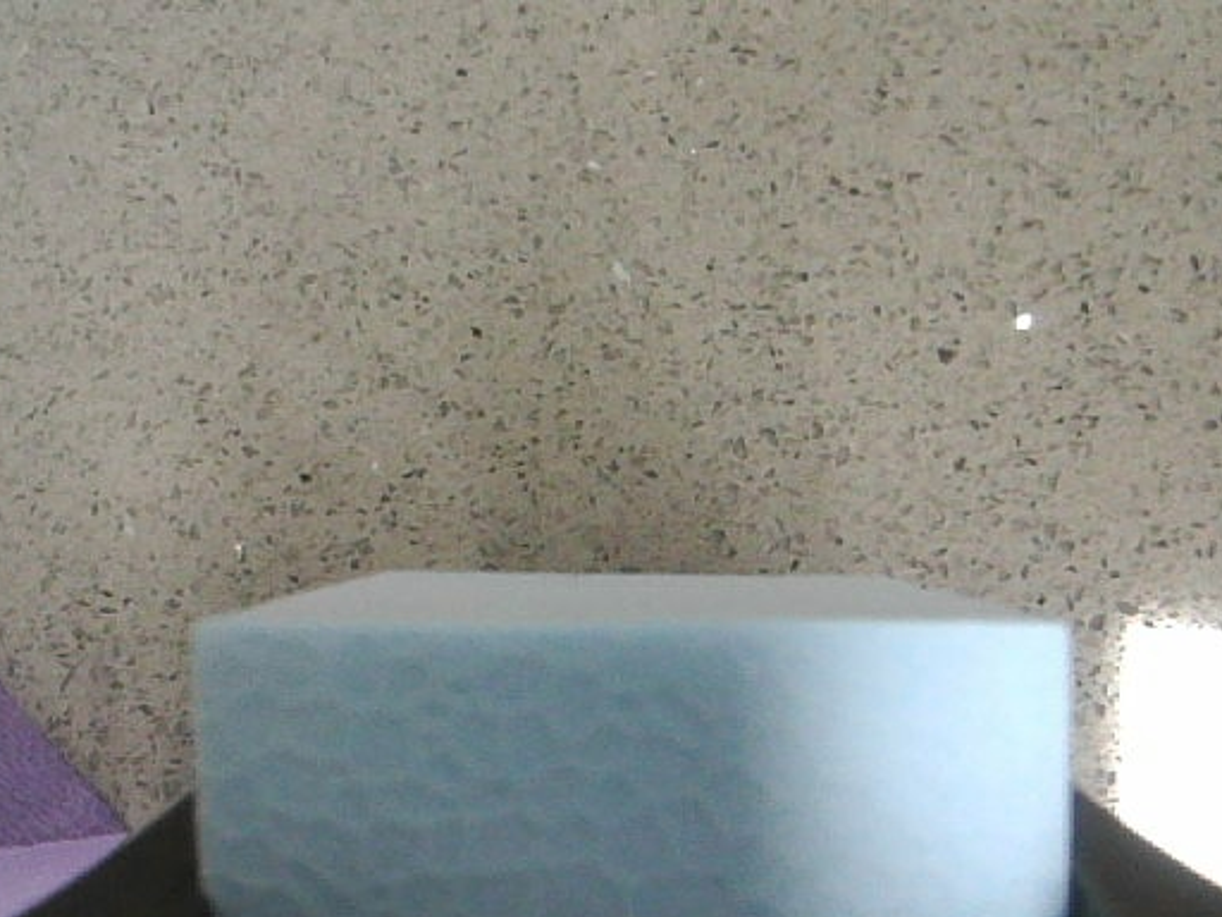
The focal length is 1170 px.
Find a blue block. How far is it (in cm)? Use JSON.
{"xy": [662, 860], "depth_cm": 7.9}
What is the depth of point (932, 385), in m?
0.223
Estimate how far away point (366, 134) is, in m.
0.254
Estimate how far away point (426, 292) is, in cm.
24.5
